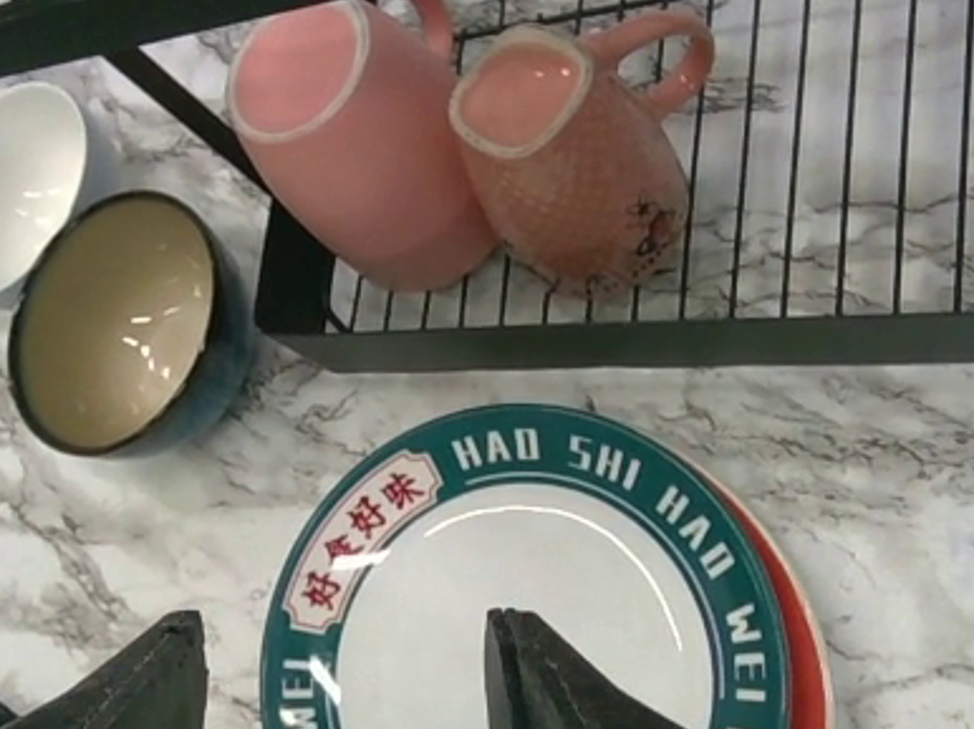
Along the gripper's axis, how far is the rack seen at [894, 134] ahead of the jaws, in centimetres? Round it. Ignoring sideways offset, the rack seen at [894, 134] is ahead of the fingertips along the gripper's axis by 25 centimetres.
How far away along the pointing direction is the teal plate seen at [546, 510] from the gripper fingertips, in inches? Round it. The approach-axis offset between the TCP and the teal plate seen at [546, 510] is 6 inches.
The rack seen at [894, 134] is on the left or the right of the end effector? Relative to the gripper, the rack seen at [894, 134] is on the right.
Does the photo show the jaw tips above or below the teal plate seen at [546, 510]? The jaw tips appear below the teal plate seen at [546, 510] in the photo.
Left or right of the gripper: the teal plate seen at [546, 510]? In the photo, the teal plate seen at [546, 510] is found to the right of the gripper.
